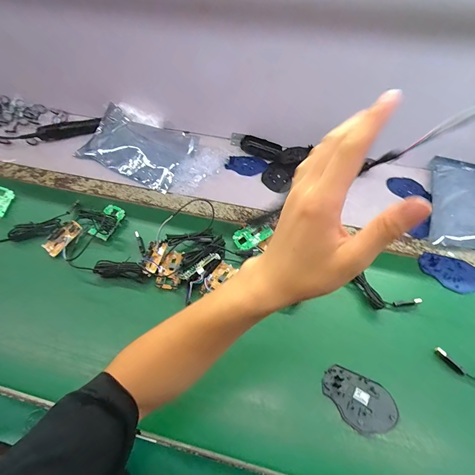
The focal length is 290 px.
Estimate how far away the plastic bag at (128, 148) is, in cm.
73.0
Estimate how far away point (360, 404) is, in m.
0.421
